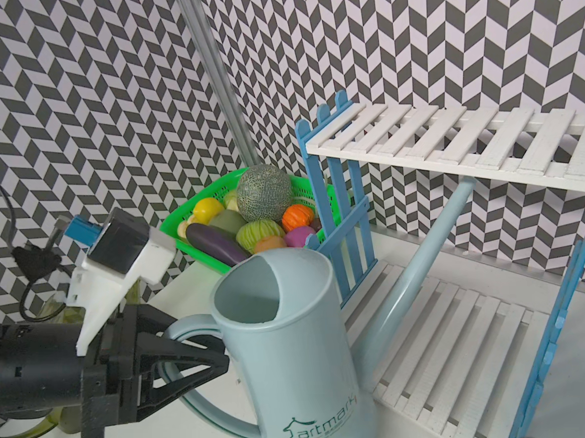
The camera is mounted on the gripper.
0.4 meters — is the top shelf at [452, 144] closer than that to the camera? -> yes
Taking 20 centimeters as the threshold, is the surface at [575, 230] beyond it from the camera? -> yes
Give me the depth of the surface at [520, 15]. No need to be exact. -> The camera is 38 centimeters from the surface at [520, 15].
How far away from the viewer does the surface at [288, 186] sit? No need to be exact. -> The surface at [288, 186] sits about 64 centimeters away.
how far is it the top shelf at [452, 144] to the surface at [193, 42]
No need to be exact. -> It comes to 57 centimeters.
